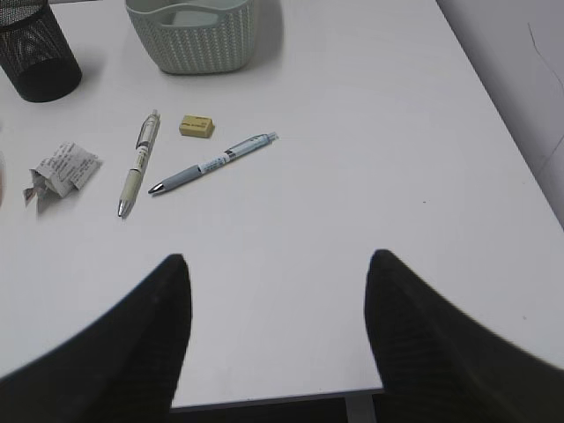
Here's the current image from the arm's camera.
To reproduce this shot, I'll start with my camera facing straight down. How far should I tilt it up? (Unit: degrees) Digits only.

35

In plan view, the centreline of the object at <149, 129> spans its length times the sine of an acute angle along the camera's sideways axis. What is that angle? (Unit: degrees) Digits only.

6

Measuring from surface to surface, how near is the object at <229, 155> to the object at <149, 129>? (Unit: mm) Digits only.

12

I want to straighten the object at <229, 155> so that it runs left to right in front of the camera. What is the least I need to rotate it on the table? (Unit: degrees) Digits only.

32

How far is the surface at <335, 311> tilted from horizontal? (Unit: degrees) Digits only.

0

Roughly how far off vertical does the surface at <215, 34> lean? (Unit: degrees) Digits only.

7

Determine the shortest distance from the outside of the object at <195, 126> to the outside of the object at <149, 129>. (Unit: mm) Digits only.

27

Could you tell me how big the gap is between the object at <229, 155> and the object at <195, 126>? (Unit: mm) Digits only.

34

